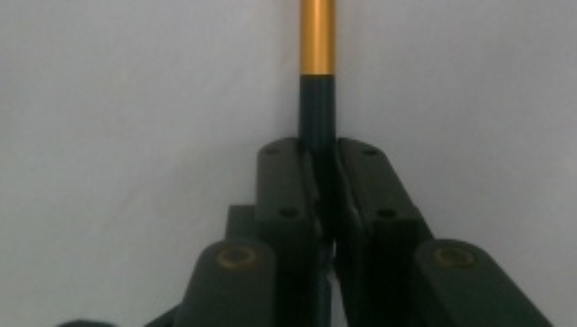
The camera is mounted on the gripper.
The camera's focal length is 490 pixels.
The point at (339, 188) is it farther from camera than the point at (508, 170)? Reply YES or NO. NO
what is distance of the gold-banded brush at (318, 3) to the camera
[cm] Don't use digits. ten centimetres
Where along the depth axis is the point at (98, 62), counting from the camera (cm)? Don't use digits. eleven centimetres
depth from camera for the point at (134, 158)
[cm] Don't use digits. eleven centimetres
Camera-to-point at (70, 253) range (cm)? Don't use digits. eleven centimetres
